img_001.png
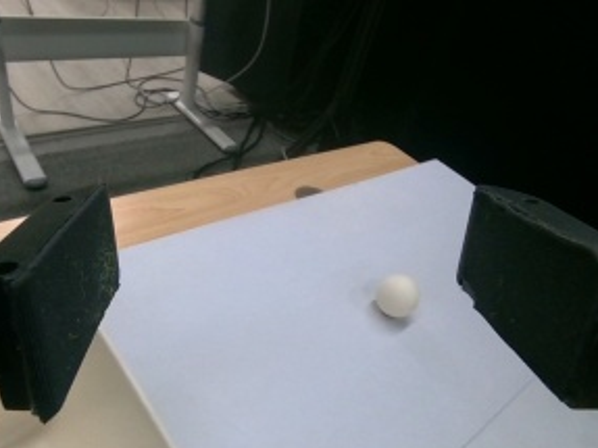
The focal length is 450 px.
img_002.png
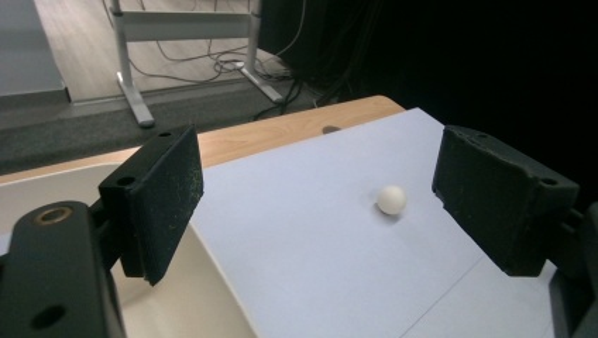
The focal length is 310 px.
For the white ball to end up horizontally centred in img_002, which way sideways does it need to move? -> left
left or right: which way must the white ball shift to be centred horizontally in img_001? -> left
